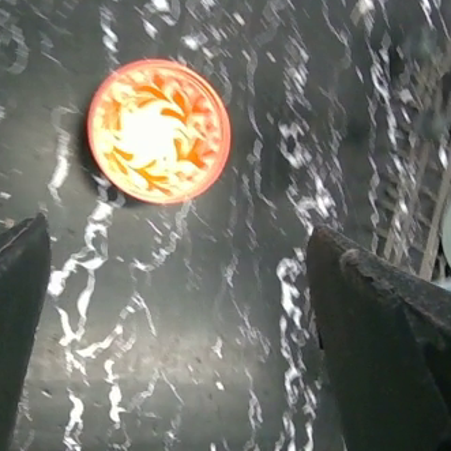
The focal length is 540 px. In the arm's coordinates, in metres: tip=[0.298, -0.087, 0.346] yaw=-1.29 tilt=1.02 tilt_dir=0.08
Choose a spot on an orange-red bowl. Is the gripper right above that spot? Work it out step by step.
Orange-red bowl: pixel (160, 128)
Spot straight below the gripper: (61, 228)
Error right in the picture ≈ 0.081 m
Error up in the picture ≈ 0.088 m
Picture right, in the arm's axes = (cos(yaw), sin(yaw)) = (cos(-1.29), sin(-1.29)) = (0.277, -0.961)
Picture up, in the arm's axes = (-sin(yaw), cos(yaw)) = (0.961, 0.277)
Move = error right × picture right + error up × picture up = 0.081 × (0.277, -0.961) + 0.088 × (0.961, 0.277) = (0.107, -0.053) m
Goal = tip + move = (0.298, -0.087) + (0.107, -0.053) = (0.405, -0.140) m
Distance to move = √(0.107² + (-0.053)²) = 0.119 m
Lined up (within 0.02 m)? 0.119 ≥ 0.02, so no
